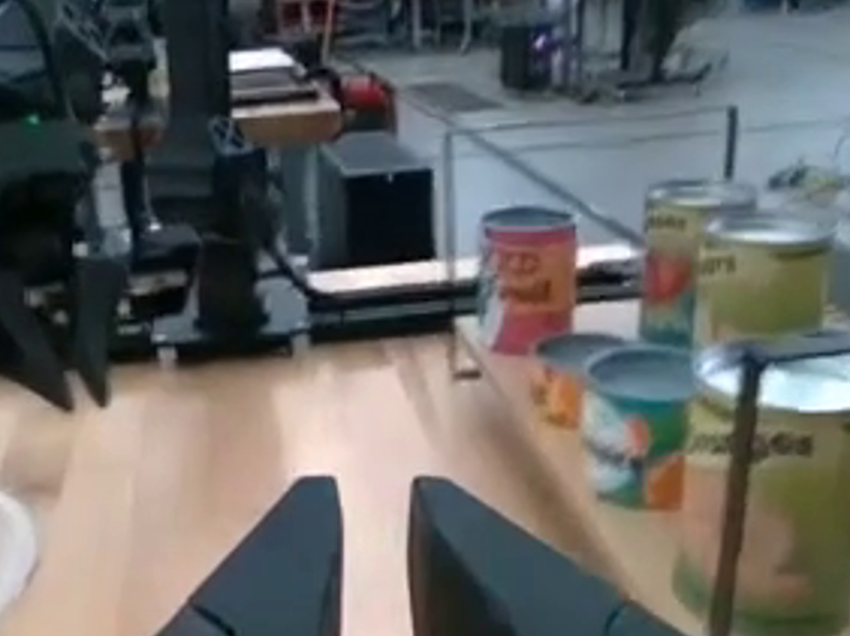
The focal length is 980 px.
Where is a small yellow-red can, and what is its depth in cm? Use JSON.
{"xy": [556, 366], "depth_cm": 53.8}
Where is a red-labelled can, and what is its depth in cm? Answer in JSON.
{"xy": [528, 236], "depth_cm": 60.5}
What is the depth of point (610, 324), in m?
0.68
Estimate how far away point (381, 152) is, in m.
2.70
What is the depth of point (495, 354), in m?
0.64
